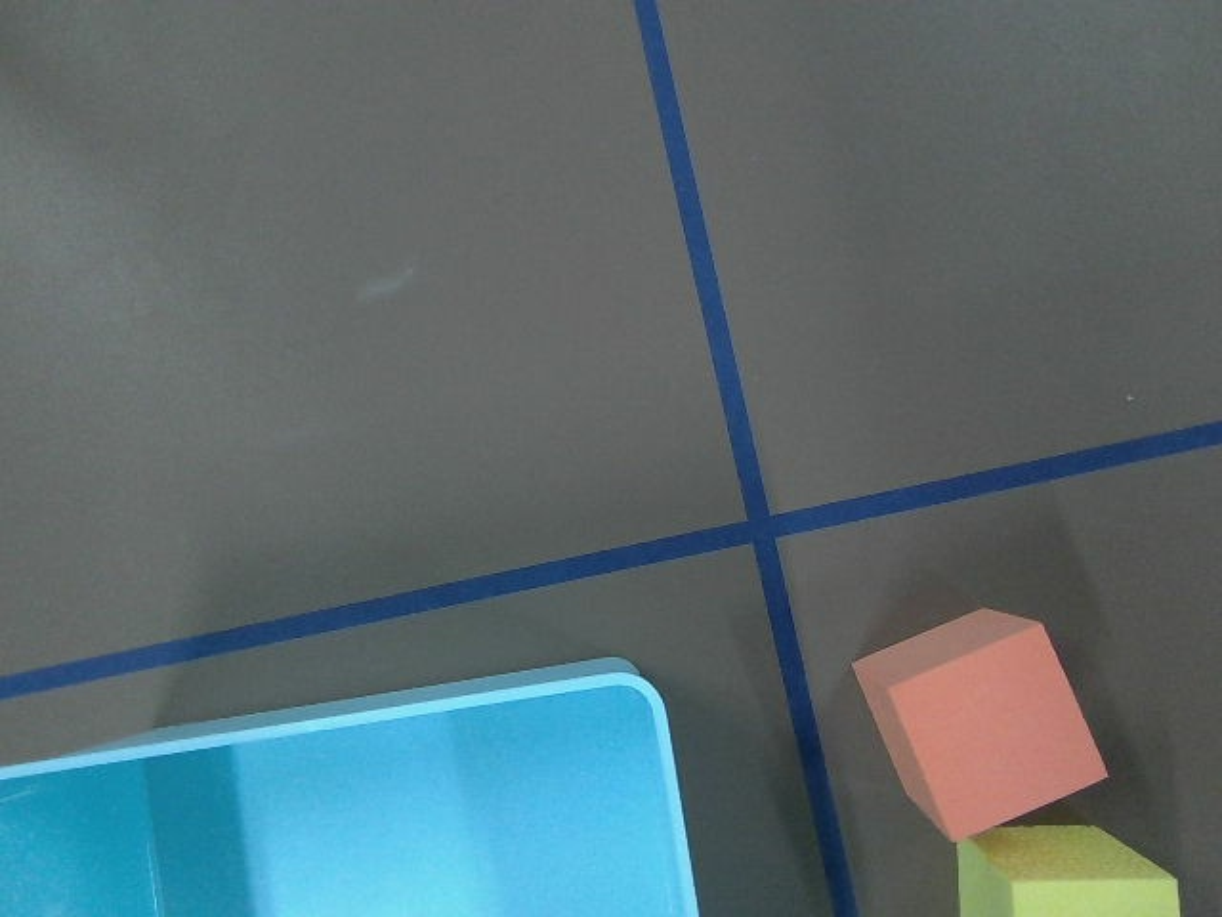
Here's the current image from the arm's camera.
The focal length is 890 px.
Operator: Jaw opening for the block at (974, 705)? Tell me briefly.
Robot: About 73 millimetres, judging by the image.
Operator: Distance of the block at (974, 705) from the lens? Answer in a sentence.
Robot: It's 330 millimetres away.
